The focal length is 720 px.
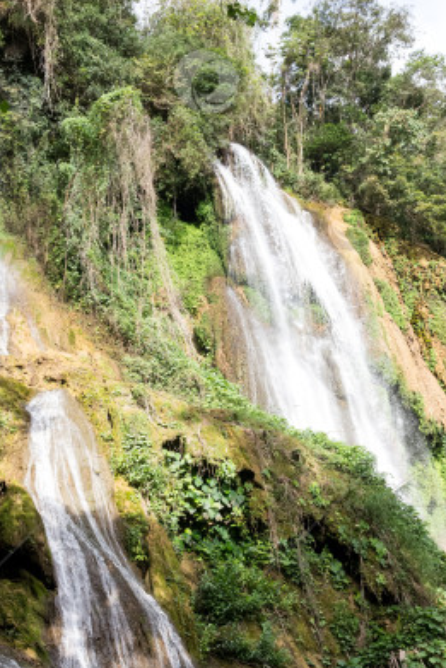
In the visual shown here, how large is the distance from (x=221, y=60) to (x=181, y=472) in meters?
15.5

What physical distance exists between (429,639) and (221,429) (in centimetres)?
485

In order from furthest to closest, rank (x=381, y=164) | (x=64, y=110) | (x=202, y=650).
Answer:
(x=381, y=164) → (x=64, y=110) → (x=202, y=650)

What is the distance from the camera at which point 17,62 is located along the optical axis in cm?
2188

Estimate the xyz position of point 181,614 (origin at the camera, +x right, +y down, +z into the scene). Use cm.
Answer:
(-57, 392, 986)

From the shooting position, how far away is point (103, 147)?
18.2 metres

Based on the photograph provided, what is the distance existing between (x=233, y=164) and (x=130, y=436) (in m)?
13.8

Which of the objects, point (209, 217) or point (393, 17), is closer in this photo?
point (209, 217)

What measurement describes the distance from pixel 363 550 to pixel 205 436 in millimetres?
3655

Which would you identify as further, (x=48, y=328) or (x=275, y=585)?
(x=48, y=328)

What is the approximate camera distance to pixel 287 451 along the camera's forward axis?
14.0 meters

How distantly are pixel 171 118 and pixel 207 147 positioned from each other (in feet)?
4.61

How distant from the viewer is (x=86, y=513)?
9.97 m

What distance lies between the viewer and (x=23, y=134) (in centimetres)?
2031

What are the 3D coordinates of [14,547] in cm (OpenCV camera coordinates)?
(-252, 258, 846)

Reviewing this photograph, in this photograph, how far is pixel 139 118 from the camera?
18.2m

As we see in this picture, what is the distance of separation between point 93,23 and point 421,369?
14394 millimetres

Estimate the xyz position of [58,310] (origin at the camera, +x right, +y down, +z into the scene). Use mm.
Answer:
(-3897, -560, 16965)

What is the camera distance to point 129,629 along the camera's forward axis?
8.78 m

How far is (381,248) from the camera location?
25.4 meters

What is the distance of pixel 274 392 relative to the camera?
740 inches

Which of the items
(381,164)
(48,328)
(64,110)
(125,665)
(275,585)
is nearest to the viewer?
(125,665)

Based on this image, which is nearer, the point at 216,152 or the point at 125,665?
the point at 125,665
